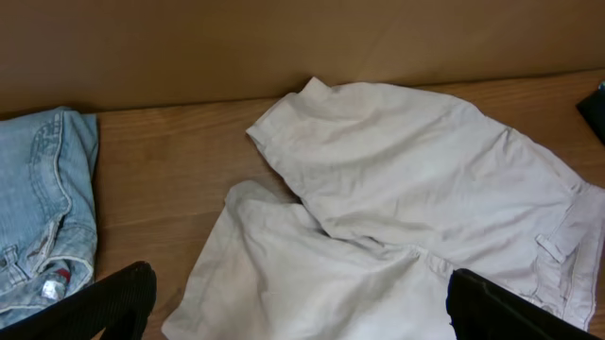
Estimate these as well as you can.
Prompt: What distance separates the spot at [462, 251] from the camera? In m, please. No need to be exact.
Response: 0.45 m

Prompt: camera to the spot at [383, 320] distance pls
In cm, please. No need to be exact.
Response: 41 cm

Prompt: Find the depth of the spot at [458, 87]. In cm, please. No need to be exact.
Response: 53 cm

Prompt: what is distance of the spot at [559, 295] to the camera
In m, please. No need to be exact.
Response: 0.45 m

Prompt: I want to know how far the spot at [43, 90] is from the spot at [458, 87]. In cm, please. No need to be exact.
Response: 61 cm

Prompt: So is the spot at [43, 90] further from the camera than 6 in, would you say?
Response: yes

